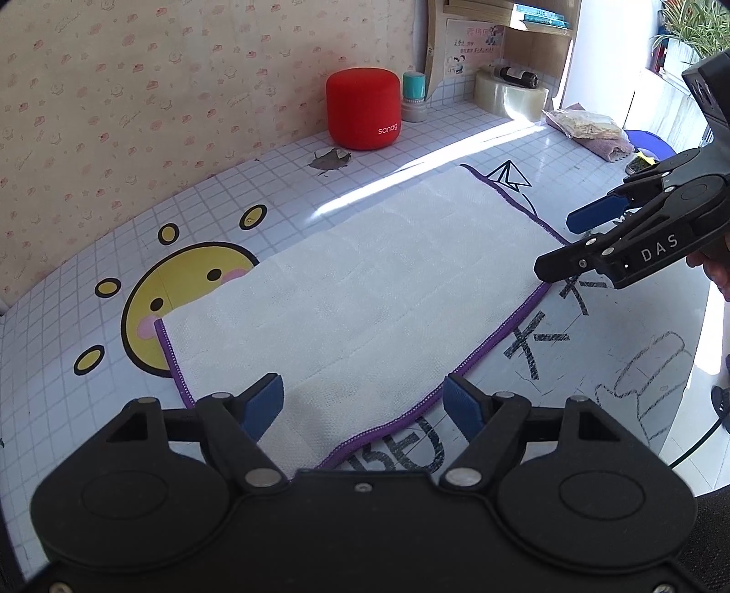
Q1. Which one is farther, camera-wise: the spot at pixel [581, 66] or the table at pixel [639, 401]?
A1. The spot at pixel [581, 66].

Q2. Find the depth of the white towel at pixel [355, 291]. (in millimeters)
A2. 217 mm.

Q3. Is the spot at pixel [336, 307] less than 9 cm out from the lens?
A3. No.

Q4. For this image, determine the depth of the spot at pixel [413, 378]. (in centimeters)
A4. 18.1 cm.

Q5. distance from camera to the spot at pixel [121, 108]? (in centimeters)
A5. 20.8 cm.

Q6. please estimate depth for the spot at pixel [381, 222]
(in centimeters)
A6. 26.1 cm.

